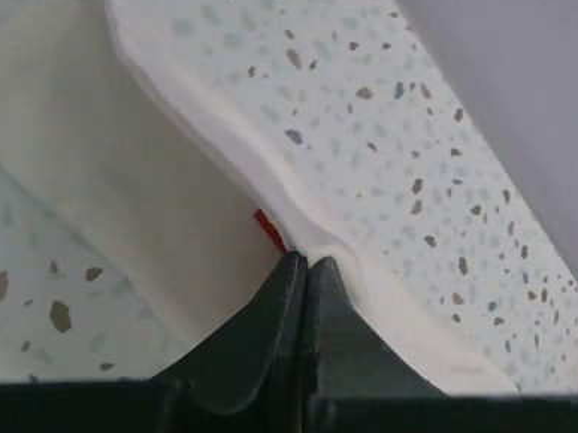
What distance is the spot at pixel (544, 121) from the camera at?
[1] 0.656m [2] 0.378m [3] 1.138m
[1]
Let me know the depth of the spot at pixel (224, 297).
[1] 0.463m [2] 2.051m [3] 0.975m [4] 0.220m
[1]
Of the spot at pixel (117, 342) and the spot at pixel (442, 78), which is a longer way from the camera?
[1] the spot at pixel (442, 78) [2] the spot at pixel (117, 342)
[1]
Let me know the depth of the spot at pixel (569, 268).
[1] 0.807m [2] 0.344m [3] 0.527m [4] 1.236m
[1]
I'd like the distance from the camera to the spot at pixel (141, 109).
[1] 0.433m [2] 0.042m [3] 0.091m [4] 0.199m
[1]
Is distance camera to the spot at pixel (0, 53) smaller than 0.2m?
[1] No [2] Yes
[1]
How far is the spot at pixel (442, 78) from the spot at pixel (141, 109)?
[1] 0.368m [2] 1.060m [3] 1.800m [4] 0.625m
[1]
